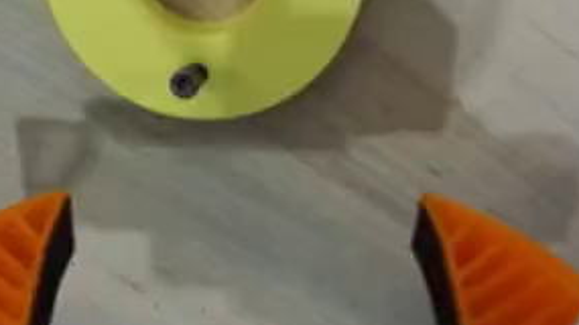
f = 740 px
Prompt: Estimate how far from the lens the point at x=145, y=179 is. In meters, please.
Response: 0.245

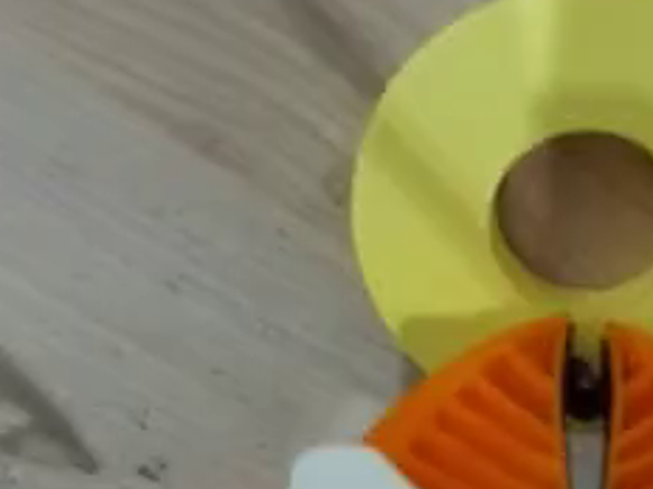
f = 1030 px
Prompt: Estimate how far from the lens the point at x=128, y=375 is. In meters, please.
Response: 0.238

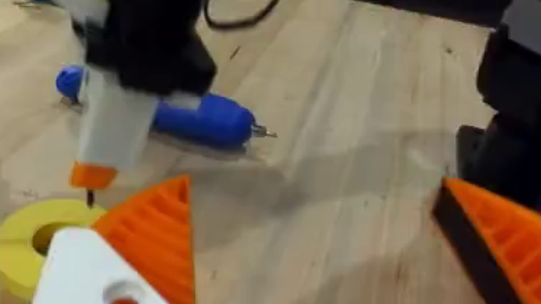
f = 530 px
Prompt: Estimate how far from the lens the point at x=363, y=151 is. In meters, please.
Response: 0.546

